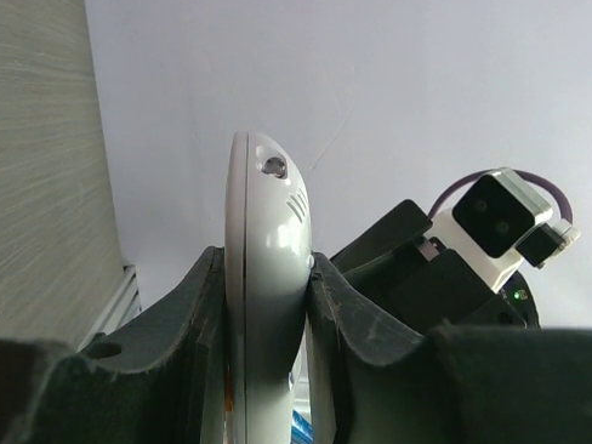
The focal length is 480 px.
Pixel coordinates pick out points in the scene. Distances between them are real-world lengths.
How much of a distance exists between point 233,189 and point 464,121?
727 mm

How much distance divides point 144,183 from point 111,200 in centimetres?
5.9

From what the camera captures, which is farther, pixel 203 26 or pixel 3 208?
pixel 203 26

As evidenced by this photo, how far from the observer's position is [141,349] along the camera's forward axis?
0.074 meters

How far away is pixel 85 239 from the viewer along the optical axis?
554 mm

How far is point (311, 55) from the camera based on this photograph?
70.5 cm

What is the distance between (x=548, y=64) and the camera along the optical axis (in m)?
0.753

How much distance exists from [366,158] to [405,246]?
0.479 meters

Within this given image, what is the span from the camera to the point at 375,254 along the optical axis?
0.893ft

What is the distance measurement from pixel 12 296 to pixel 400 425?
1.321ft

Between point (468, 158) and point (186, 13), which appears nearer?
point (186, 13)

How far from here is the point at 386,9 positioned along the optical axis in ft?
2.306

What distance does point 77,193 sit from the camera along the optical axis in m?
0.538

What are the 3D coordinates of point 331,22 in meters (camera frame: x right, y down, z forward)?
(0.053, -0.298, 0.698)

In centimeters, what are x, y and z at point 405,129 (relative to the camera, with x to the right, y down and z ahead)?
(17.2, -14.7, 75.1)

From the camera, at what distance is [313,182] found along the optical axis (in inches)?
29.63

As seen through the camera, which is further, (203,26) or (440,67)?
(440,67)

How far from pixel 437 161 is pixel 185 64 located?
0.421 metres

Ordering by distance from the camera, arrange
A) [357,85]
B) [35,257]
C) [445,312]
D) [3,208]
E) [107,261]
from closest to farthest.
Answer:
[445,312]
[3,208]
[35,257]
[107,261]
[357,85]

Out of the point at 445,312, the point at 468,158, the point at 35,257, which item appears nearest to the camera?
the point at 445,312

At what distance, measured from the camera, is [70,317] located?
0.492m

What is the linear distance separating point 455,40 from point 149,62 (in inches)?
18.26

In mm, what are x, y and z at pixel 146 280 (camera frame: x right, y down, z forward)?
(-239, 93, 755)
